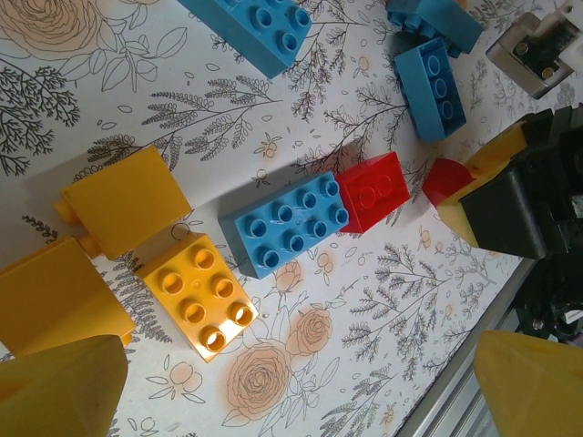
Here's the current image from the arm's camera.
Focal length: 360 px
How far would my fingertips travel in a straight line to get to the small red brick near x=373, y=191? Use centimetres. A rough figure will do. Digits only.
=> 13
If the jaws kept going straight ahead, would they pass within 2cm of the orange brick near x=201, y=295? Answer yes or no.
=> no
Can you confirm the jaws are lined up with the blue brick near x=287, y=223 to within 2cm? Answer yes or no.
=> yes
